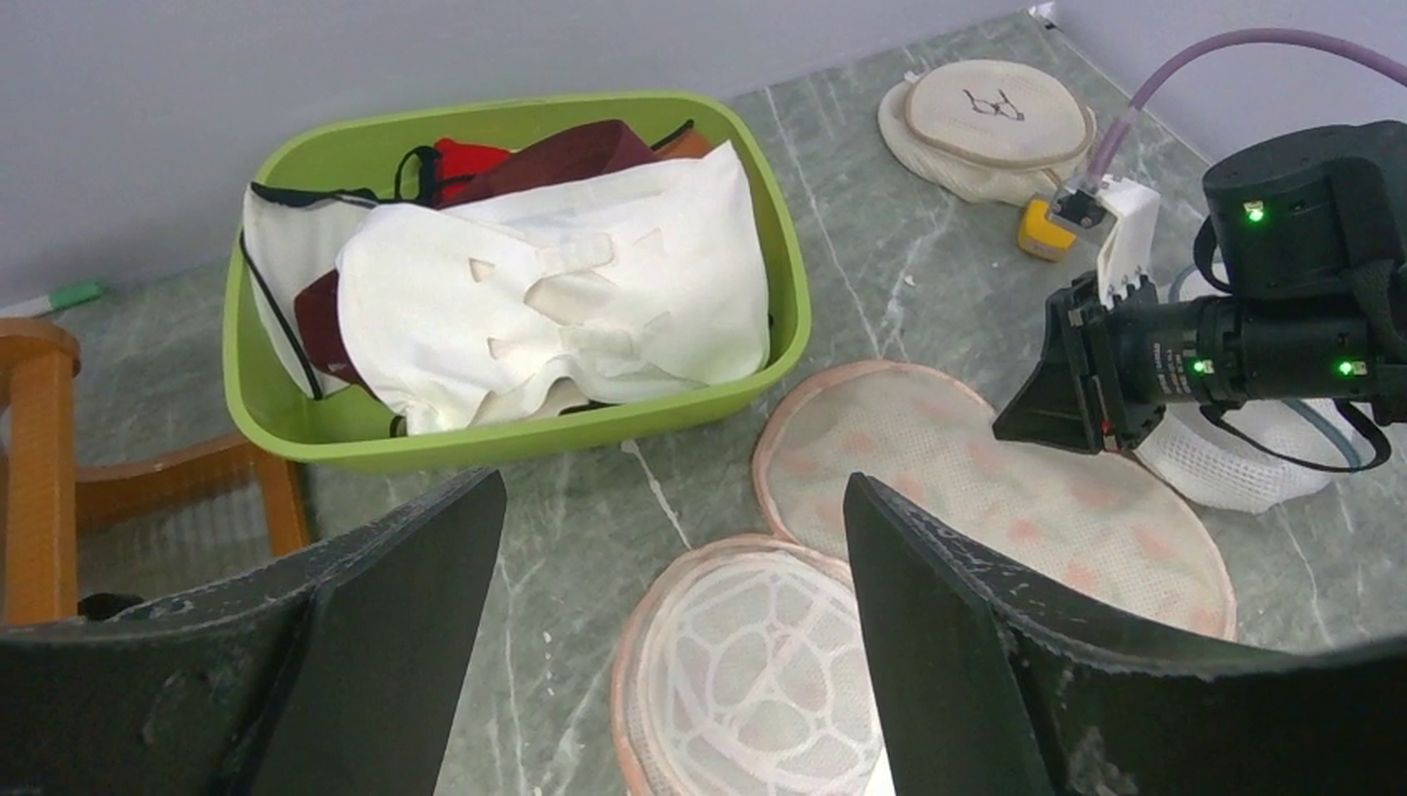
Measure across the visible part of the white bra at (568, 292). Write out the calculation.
Physical span ≈ 25.5 cm
Edge pixels: (343, 333), (761, 258)
Span in the image = √((761 − 343)² + (333 − 258)²) = 425 px
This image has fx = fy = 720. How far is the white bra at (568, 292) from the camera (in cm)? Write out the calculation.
Distance from the camera = focal length × physical span / span in the image = 720 × 25.5 / 425 = 43.2 cm
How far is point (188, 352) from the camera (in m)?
0.511
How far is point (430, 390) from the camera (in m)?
0.410
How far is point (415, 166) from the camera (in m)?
0.535
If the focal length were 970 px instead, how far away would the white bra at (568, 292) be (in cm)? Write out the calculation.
Distance from the camera = focal length × physical span / span in the image = 970 × 25.5 / 425 = 58.2 cm
